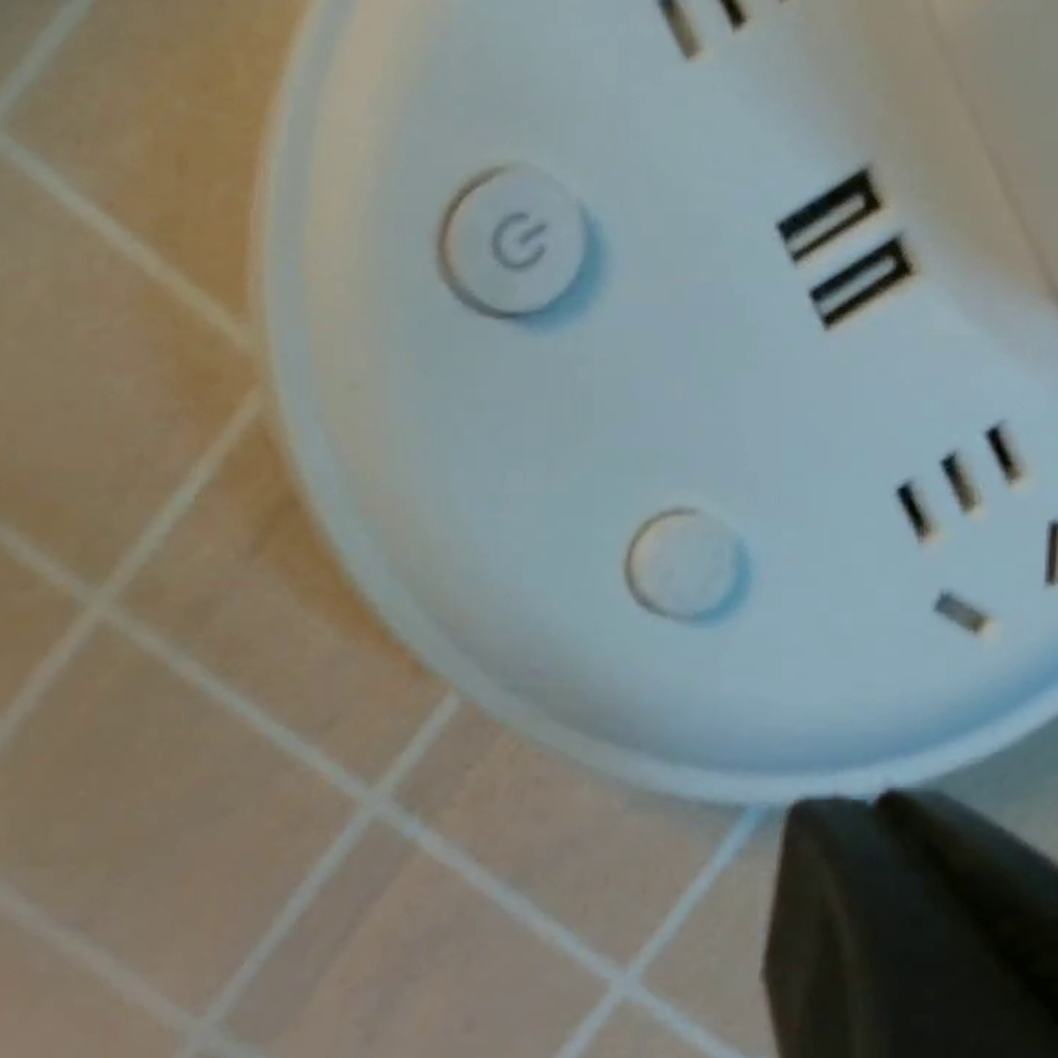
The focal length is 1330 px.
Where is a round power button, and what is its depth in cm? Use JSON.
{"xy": [517, 225], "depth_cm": 15.0}
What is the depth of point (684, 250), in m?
0.154
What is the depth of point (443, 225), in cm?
15.0
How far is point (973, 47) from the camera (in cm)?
15.0
